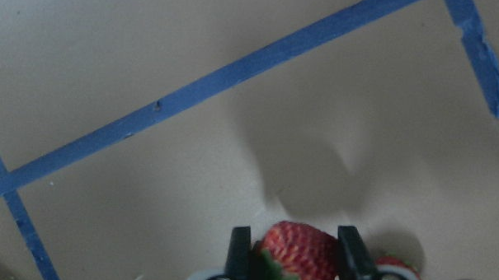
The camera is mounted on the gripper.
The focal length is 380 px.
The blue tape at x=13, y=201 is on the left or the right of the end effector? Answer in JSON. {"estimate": "left"}
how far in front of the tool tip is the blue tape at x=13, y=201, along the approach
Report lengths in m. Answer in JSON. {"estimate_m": 0.043}
